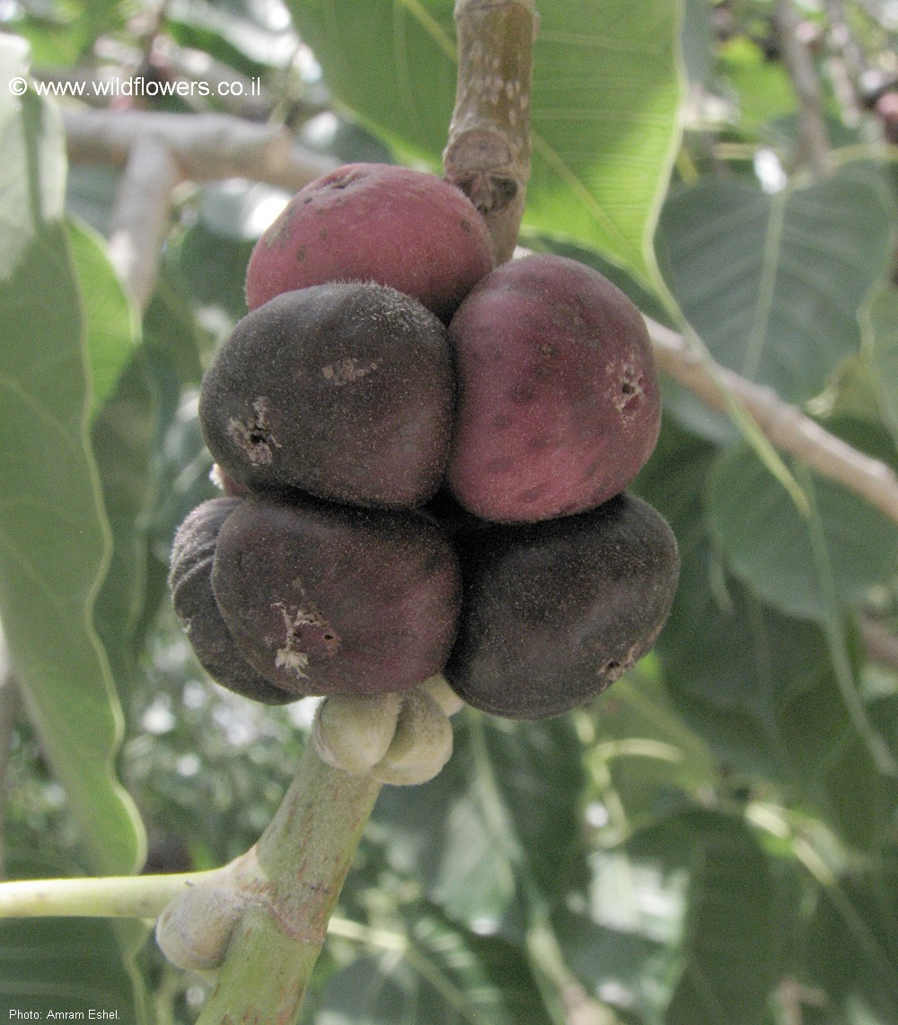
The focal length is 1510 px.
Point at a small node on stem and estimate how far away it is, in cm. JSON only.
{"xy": [201, 923], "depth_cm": 9.6}
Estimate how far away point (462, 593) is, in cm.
10.9
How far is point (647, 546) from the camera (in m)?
0.110
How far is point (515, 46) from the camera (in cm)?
11.4
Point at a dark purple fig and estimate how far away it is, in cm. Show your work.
Location: (333, 398)
Opposite edges: (200, 398), (454, 395)
Size in pixels = sqrt((454 - 200)**2 + (398 - 395)**2) = 254 px
Actual size ~ 1.7 cm
Depth = focal length * actual size / size in pixels = 1510 * 1.7 / 254 = 10.1 cm
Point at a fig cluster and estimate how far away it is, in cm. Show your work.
Location: (425, 463)
Opposite edges: (371, 168), (473, 705)
Size in pixels = sqrt((473 - 371)**2 + (705 - 168)**2) = 547 px
Actual size ~ 3.8 cm
Depth = focal length * actual size / size in pixels = 1510 * 3.8 / 547 = 10.5 cm
